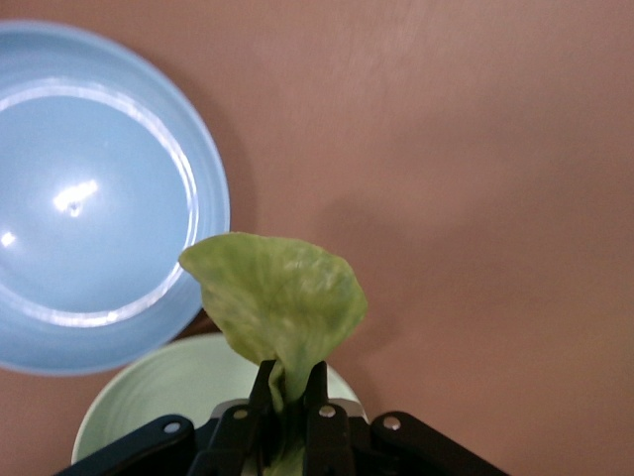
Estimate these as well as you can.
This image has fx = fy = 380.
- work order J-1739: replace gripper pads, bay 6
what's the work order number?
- it's J-1739
- Measure the straight-line distance from the lettuce near (x=275, y=302) to the surface at (x=22, y=30). Tell me briefly.
- roughly 20.1 cm
- In terms of distance to the camera, which is greater: the surface at (x=297, y=217) or the lettuce near (x=275, y=302)? Tell me briefly.
- It's the surface at (x=297, y=217).
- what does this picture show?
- it shows a black gripper pinching a leafy green piece near a blue plate and a pale green one on a brownish surface.
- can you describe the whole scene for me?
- a black gripper is holding a green leaf that looks like lettuce, above a pale green plate. a shiny blue plate sits to the left, partly cut off by the edge of the photo. everything is on a plain brownish-pink surface.
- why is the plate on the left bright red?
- it's not red, the plate on the left is light blue.
